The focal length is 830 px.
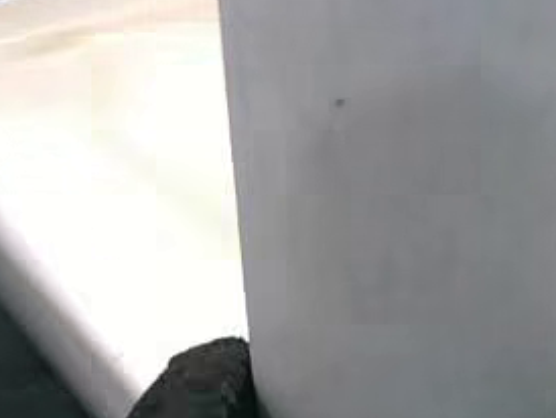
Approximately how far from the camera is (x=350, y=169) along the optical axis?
6.4cm

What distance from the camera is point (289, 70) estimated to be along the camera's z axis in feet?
0.216

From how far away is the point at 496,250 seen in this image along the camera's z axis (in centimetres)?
6.4

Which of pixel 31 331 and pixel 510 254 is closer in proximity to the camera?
pixel 510 254

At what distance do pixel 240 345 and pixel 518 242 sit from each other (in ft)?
0.129

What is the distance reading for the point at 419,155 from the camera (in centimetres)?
6.2

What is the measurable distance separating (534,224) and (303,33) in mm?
23

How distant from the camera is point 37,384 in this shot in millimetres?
244

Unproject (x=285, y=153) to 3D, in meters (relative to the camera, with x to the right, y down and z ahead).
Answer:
(0.001, -0.004, 0.068)

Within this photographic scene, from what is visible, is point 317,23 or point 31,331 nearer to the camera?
point 317,23

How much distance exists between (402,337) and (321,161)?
0.053 ft

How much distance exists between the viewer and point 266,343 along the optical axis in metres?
0.078

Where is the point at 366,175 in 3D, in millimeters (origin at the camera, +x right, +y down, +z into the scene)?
(7, -2, 64)

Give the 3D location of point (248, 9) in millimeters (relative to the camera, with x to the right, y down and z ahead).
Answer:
(-2, -16, 68)

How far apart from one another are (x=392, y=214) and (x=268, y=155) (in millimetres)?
12

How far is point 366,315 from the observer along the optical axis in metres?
0.068

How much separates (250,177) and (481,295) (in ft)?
0.074

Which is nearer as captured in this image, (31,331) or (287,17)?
(287,17)

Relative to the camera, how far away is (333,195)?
0.066m

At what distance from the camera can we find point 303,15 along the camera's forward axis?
6.4cm
